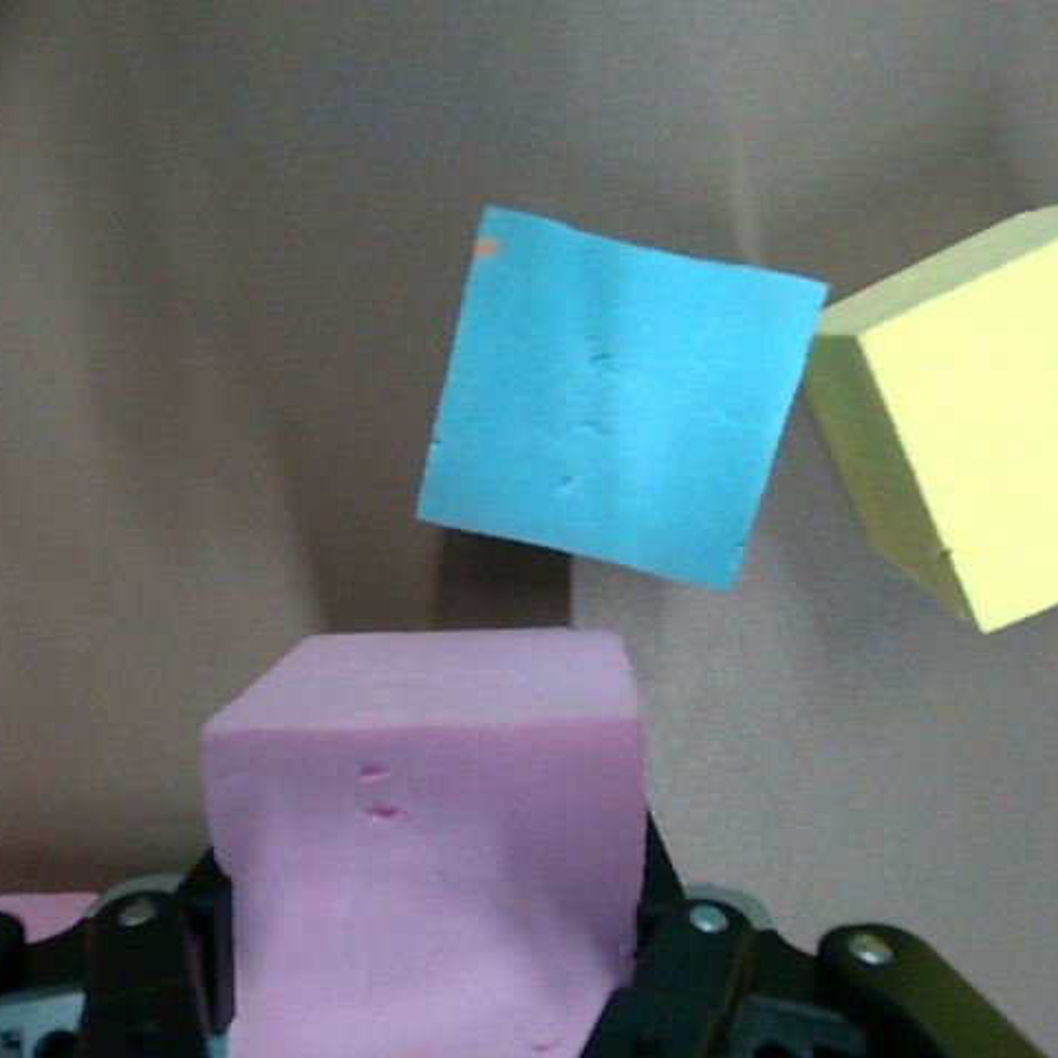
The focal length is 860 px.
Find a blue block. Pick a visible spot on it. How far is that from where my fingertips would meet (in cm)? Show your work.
Where the fingertips would meet: pixel (449, 861), depth ≈ 16.4 cm
Blue block: pixel (624, 375), depth ≈ 15.3 cm
Ahead = object depth - fingertip depth = 15.3 - 16.4 = -1.1 cm
Right of the fingertips ≈ 3.2 cm
Down from the fingertips ≈ -9.1 cm
Distance = sqrt(ahead^2 + right^2 + down^2) = sqrt((-1.1)^2 + 3.2^2 + (-9.1)^2) = 9.7 cm
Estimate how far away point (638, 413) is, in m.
0.155
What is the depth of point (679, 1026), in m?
0.086
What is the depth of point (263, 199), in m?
0.207
